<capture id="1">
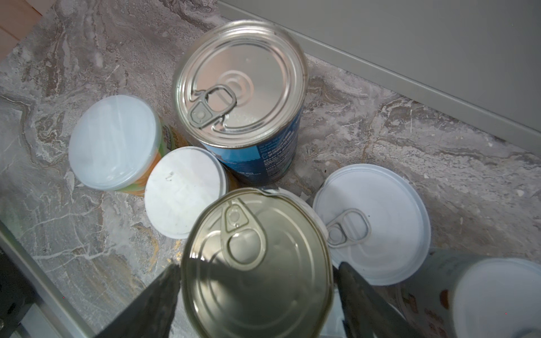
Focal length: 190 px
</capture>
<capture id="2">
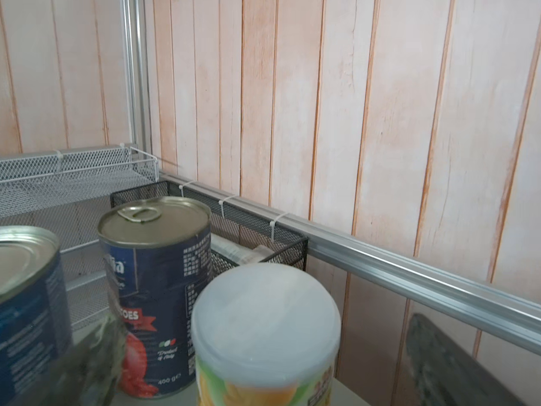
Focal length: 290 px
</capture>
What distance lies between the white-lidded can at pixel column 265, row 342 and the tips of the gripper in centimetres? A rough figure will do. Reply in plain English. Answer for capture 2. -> Straight-line range from the fingertips to the white-lidded can at pixel column 265, row 342: 4 cm.
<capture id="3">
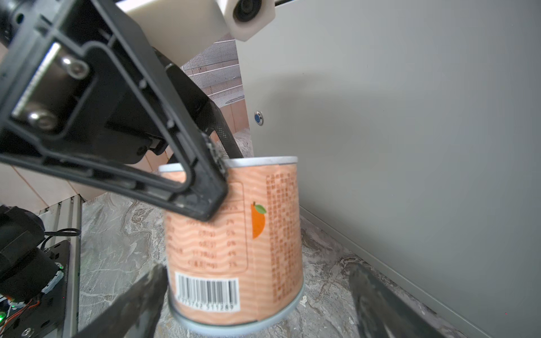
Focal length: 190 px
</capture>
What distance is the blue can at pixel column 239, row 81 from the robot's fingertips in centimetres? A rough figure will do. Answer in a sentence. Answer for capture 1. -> From the end effector fingertips to the blue can at pixel column 239, row 81 it is 10 cm.
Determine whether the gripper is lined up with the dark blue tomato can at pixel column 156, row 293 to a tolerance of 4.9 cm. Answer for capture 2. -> No.
